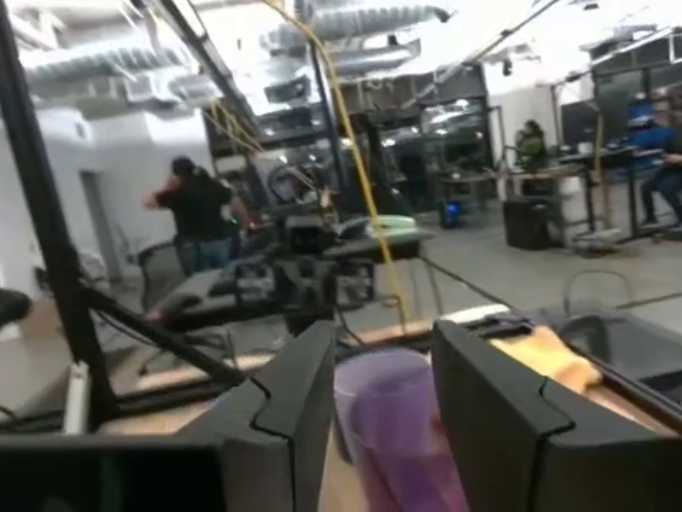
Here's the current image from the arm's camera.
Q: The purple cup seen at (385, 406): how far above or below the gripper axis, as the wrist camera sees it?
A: Down 12.6 cm
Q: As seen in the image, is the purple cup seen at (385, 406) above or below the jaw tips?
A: Below
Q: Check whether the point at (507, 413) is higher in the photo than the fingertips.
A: No
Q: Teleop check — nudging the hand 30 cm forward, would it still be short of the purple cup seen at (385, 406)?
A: No
